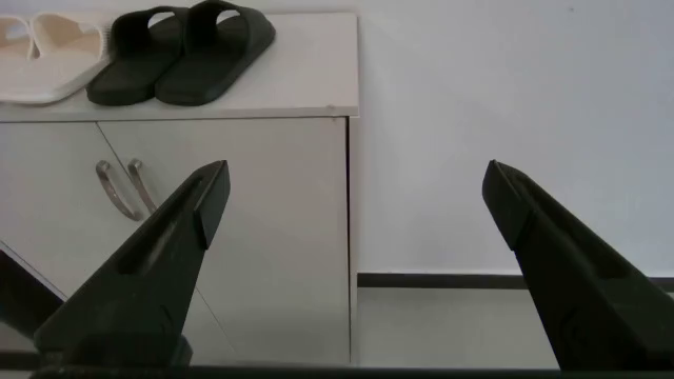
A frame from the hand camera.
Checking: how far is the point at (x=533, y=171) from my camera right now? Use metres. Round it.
Close to 0.79 m.
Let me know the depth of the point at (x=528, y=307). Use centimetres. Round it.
The camera is 98 cm from the point at (x=528, y=307).
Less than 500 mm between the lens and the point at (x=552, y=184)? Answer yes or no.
no
